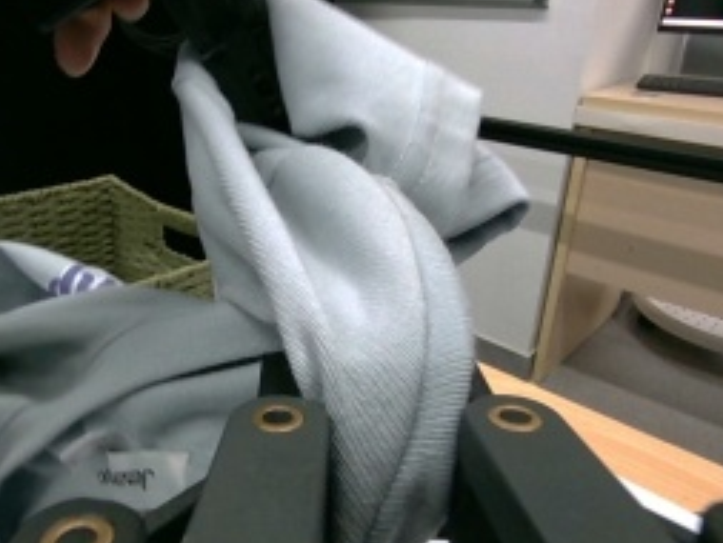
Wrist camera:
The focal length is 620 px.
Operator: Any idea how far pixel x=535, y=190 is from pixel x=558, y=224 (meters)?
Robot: 0.095 m
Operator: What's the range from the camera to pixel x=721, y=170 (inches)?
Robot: 38.4 in
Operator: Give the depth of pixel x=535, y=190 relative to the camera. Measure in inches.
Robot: 58.5 in
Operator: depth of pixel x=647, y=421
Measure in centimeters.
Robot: 153.5 cm
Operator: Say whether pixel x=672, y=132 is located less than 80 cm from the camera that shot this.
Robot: no
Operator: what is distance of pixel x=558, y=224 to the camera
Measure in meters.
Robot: 1.485 m
